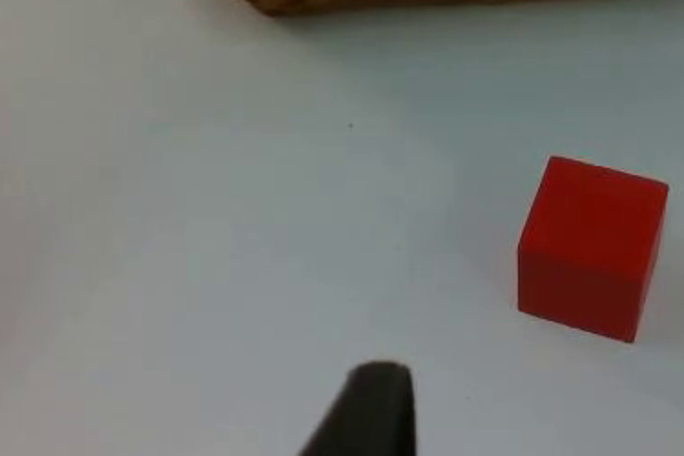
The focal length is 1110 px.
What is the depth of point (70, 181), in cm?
50.8
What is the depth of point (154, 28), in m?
0.573
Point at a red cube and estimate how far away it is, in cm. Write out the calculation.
Pixel: (591, 236)
Edge pixels: (568, 324), (609, 170)
Apparent span = sqrt((609 - 568)^2 + (324 - 170)^2) = 159 px
Physical span: about 6.4 cm
Distance = focal length * physical span / apparent span = 1110 * 6.4 / 159 = 44.7 cm
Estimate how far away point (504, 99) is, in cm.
53.3
